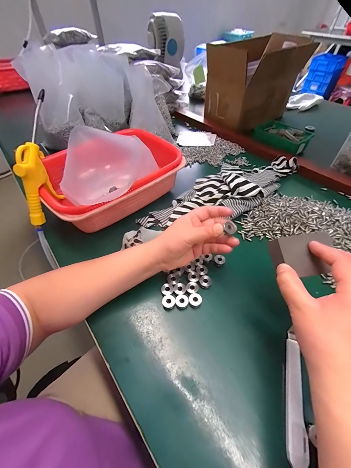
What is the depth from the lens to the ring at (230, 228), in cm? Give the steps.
Edges: (230, 220), (230, 235)
Physical span across the line of sight: about 2.1 cm
Apparent span = 235 - 220 = 15 px
Focal length: about 200 px
Depth = focal length * physical span / apparent span = 200 * 2.1 / 15 = 28.0 cm
